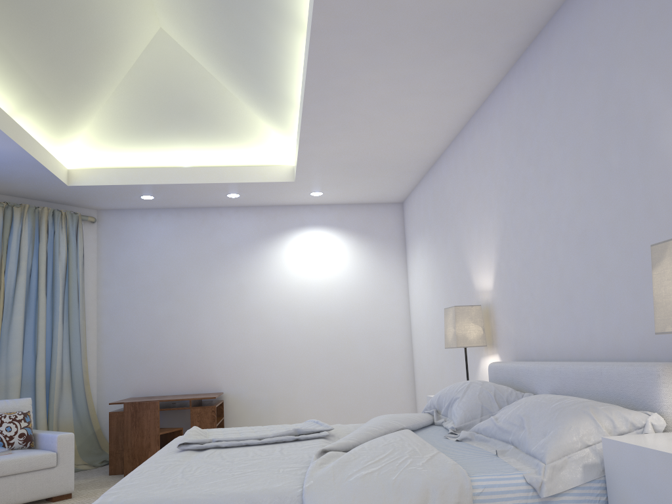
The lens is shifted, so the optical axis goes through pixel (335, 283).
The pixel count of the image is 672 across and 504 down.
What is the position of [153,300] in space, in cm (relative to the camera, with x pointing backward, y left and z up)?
(-586, 184, -18)

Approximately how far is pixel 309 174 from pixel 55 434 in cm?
287

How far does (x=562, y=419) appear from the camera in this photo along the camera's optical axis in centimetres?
198

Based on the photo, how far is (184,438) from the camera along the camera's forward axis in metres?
2.53

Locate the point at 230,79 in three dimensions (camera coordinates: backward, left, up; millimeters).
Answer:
(-4570, 828, 1605)

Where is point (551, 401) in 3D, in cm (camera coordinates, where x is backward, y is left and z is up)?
(-215, -80, -44)

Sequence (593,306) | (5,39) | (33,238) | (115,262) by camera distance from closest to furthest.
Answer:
(593,306) < (5,39) < (33,238) < (115,262)

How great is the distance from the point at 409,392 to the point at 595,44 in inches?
162

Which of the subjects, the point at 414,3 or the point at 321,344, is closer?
the point at 414,3

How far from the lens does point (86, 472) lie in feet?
16.7

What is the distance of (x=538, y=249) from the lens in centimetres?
311

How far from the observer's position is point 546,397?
2236mm

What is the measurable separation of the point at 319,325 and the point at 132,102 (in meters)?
2.73

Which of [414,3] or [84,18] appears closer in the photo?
[414,3]

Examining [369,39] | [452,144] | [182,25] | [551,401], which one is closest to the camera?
[551,401]

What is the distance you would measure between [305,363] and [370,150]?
7.77 feet

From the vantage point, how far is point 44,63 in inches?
155

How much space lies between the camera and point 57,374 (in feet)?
17.4

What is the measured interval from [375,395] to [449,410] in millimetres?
2932

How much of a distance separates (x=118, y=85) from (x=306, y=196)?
1.99m

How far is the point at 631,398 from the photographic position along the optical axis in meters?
2.06

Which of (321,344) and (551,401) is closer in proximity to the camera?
(551,401)

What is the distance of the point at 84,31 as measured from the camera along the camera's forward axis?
389 cm
